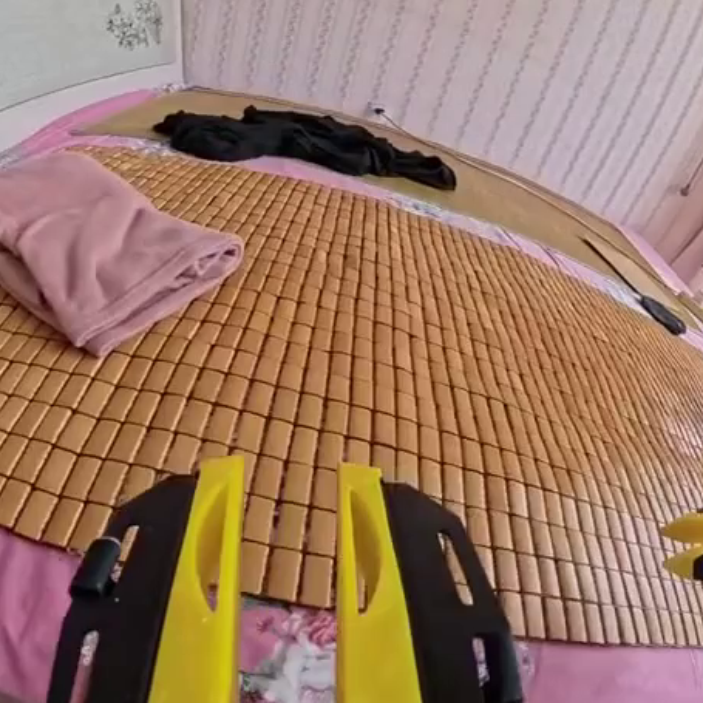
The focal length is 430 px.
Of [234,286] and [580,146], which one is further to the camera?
[580,146]

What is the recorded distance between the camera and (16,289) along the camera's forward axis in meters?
0.434

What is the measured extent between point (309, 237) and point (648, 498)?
0.660 metres

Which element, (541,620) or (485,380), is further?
(485,380)

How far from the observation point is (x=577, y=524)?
16.84 inches

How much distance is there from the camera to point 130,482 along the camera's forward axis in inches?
12.32

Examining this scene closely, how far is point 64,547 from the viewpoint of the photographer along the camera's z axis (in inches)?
10.08

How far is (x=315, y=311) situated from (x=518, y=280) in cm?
53.0

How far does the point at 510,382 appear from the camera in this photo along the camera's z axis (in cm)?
59.6

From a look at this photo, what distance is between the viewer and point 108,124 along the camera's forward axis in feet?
3.543

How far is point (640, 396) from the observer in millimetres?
731

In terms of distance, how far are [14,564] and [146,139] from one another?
3.609ft

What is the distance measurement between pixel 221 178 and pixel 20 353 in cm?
62.1

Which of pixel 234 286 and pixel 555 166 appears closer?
pixel 234 286

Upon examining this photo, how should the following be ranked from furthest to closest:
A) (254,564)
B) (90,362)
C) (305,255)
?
(305,255) → (90,362) → (254,564)

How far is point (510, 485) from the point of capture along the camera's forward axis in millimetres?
440

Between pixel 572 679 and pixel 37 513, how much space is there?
0.483 meters

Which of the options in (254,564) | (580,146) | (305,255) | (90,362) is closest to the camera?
(254,564)

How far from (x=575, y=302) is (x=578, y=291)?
8.9cm

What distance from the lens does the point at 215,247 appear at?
54.2 cm

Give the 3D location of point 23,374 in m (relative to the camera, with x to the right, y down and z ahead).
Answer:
(-0.330, 0.007, 0.364)

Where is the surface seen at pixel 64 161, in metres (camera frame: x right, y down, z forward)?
(-0.399, -0.302, 0.528)

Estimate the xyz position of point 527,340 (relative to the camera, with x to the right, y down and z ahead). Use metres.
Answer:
(0.295, -0.027, 0.711)
